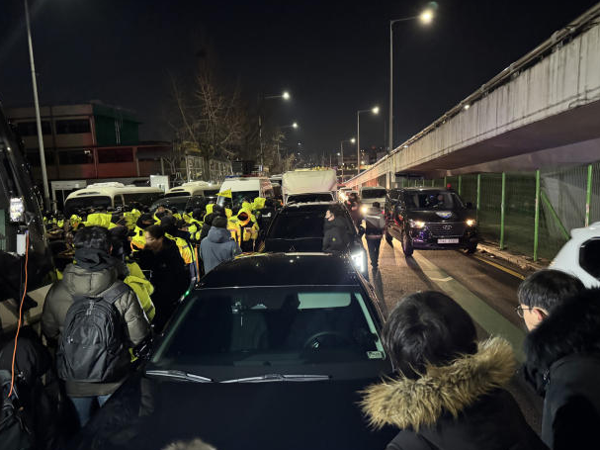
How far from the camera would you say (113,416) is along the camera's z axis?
221 cm

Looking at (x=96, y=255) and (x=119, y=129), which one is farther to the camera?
(x=119, y=129)

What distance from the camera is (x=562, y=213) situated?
11.2 m

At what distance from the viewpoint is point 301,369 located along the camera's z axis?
254 cm

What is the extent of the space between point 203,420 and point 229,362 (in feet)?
1.81

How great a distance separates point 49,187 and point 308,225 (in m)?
44.3

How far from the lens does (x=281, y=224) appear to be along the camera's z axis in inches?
320

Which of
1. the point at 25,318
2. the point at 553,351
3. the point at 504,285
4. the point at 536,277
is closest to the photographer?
the point at 553,351

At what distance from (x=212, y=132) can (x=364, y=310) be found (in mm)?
29486

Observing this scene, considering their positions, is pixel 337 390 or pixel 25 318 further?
pixel 25 318

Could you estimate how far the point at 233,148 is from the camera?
4581 cm

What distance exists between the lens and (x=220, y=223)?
589 cm

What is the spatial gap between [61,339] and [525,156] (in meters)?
20.2

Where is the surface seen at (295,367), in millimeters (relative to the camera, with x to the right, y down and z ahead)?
(-32, 901, 2561)

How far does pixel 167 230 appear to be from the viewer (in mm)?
6310

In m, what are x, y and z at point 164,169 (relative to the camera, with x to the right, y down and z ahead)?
(-15.51, -6.33, 46.23)

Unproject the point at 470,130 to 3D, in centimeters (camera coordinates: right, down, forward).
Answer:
(655, -366, 1568)

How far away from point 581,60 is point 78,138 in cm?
4857

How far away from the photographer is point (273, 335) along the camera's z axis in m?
2.93

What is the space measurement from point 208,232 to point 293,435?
4.90 meters

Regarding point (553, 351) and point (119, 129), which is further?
point (119, 129)

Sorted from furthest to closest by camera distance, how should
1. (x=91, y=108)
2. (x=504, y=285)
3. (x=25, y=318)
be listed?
1. (x=91, y=108)
2. (x=504, y=285)
3. (x=25, y=318)

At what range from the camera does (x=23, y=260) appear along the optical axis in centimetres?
332
